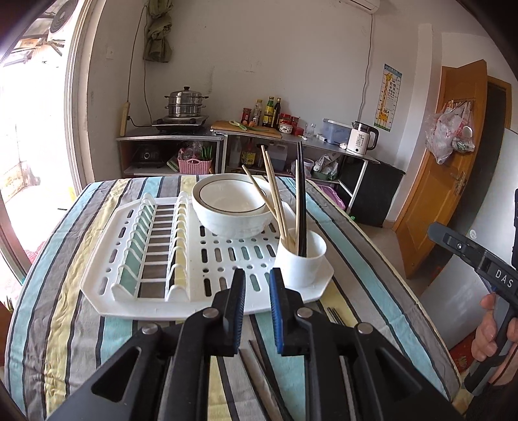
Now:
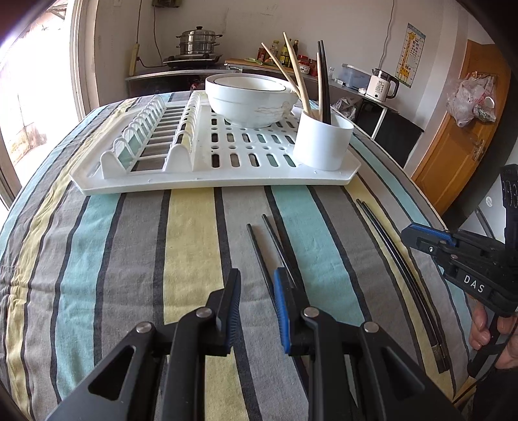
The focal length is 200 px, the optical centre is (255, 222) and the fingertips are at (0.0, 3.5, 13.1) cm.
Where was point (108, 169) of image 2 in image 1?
[117, 296]
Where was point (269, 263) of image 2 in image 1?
[255, 376]
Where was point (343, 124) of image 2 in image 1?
[319, 246]
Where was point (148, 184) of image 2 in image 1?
[156, 316]
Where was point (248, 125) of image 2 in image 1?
[233, 238]
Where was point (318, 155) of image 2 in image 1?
[295, 276]
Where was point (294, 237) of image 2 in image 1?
[275, 362]
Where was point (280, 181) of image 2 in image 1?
[262, 310]
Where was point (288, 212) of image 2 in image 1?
[268, 335]
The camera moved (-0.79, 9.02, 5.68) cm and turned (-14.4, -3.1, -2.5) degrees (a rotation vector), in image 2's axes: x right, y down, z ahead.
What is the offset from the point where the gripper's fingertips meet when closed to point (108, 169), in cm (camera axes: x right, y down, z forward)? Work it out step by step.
In image 1: (117, 296)
Lens distortion: too large to triangulate
Depth ~ 16.5 cm
Right of the camera ~ -15.8 cm
Down from the camera ~ -5.7 cm
Offset = (right, down, depth) - fingertips = (-15.8, -5.7, 16.5) - (0.0, 3.5, 13.1) = (-15.8, -9.2, 3.4) cm
Between the fingers? no
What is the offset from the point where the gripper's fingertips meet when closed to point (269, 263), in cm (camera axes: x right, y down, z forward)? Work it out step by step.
In image 1: (255, 376)
Lens distortion: too large to triangulate
Depth ~ 15.1 cm
Right of the camera = (x - centre x) * depth / focal length = (269 - 255) * 15.1 / 200 = 1.1 cm
Down from the camera = (y - centre y) * depth / focal length = (263 - 222) * 15.1 / 200 = 3.1 cm
Offset = (right, down, depth) - fingertips = (1.1, 3.1, 15.1) - (0.0, 3.5, 13.1) = (1.1, -0.4, 2.0) cm
Between the fingers? no
